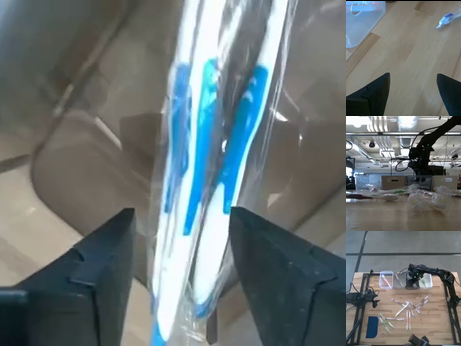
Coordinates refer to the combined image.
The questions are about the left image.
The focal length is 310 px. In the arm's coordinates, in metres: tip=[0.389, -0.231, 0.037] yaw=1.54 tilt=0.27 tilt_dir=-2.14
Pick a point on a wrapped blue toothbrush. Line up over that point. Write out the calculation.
Wrapped blue toothbrush: pixel (212, 182)
Going straight down, the gripper lands at: (192, 216)
Error right in the image ≈ 0.006 m
Error up in the image ≈ 0.010 m
Image right, in the arm's axes = (cos(yaw), sin(yaw)) = (cos(1.54), sin(1.54)) = (0.031, 1.000)
Image up, in the arm's axes = (-sin(yaw), cos(yaw)) = (-1.000, 0.031)
Move = error right × image right + error up × image up = 0.006 × (0.031, 1.000) + 0.010 × (-1.000, 0.031) = (-0.010, 0.006) m
Goal = tip + move = (0.389, -0.231) + (-0.010, 0.006) = (0.379, -0.225) m
Distance to move = √((-0.010)² + 0.006²) = 0.012 m
Lined up already (within 0.02 m)? 0.012 < 0.02, so yes
